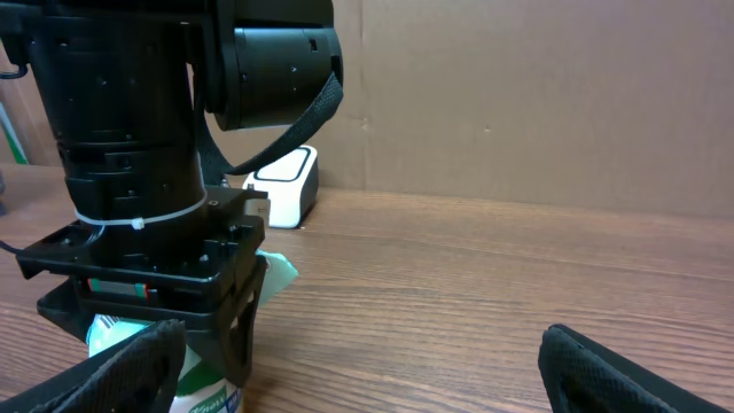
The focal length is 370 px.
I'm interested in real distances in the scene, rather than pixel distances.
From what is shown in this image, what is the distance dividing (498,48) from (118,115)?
50.3 centimetres

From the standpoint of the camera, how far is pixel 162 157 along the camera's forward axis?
16.1 cm

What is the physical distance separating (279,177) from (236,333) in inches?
13.58

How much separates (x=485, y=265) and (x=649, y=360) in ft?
0.569

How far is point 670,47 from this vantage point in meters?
0.469

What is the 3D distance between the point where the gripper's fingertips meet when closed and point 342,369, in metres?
0.240

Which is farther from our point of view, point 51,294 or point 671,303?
point 671,303

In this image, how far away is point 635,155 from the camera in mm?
530

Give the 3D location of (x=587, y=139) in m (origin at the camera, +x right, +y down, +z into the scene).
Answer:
(0.326, -0.095, 0.537)

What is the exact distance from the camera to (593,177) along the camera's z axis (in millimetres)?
557

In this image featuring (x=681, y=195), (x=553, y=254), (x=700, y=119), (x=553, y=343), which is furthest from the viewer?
(x=681, y=195)

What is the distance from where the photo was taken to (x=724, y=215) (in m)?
0.533

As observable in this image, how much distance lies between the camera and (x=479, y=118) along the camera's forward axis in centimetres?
56.4

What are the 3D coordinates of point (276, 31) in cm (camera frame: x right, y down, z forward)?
(-3.9, -7.7, 16.5)

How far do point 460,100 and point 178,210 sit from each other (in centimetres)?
47.8

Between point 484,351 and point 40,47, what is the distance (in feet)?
1.137

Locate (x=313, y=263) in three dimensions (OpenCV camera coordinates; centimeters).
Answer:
(-6.1, 7.1, 45.6)

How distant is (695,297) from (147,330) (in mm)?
498

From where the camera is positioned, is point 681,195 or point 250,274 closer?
point 250,274

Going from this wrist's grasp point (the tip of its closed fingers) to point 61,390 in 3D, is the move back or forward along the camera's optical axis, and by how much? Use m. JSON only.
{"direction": "back", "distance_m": 0.035}

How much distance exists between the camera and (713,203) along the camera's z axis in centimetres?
53.0

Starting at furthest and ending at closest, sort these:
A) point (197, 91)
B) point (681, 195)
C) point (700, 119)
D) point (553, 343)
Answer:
point (681, 195) → point (700, 119) → point (197, 91) → point (553, 343)

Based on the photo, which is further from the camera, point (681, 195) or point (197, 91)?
point (681, 195)

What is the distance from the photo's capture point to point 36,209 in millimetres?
616

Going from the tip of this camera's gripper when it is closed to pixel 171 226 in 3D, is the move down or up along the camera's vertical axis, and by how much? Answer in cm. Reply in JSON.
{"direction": "up", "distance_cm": 2.5}

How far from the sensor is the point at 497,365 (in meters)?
0.311

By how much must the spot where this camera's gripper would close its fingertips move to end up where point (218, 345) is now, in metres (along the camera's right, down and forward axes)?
(-0.071, 0.034, 0.087)
